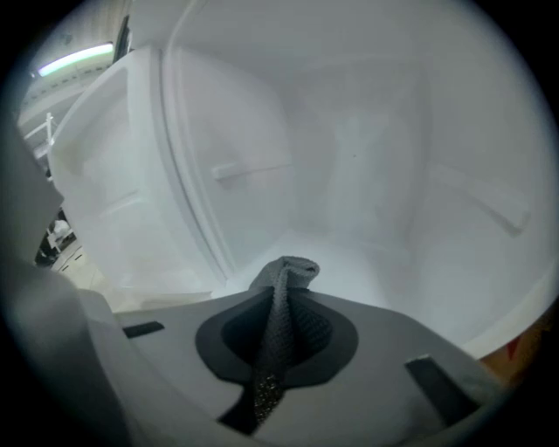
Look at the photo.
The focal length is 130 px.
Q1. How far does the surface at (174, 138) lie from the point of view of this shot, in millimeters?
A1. The depth is 87 millimeters.

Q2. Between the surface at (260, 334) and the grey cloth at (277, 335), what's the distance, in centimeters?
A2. 1.2 centimeters

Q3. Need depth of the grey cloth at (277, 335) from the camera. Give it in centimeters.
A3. It's 7.6 centimeters away.

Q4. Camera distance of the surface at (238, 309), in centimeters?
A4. It's roughly 6.4 centimeters from the lens.

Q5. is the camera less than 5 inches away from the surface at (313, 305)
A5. yes

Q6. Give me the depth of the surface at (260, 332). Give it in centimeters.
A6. About 7.8 centimeters from the camera.

